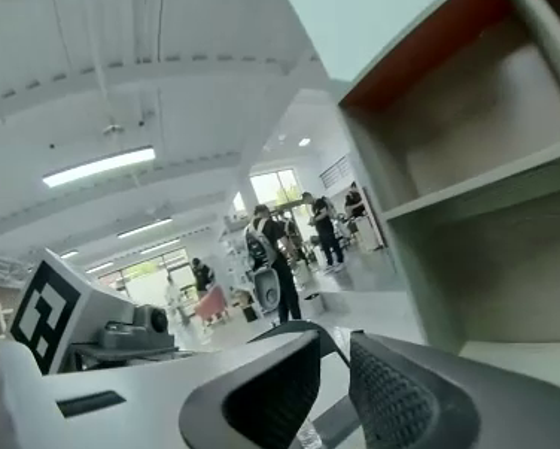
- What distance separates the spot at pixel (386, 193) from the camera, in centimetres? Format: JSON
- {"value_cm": 34.9}
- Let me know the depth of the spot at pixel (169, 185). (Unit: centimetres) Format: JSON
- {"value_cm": 362.0}
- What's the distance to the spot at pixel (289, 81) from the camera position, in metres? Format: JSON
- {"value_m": 2.309}
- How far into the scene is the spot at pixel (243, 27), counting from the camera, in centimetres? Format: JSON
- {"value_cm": 160.8}
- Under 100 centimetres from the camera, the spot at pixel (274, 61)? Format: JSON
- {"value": false}
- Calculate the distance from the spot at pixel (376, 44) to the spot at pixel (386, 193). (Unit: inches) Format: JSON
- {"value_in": 12.9}
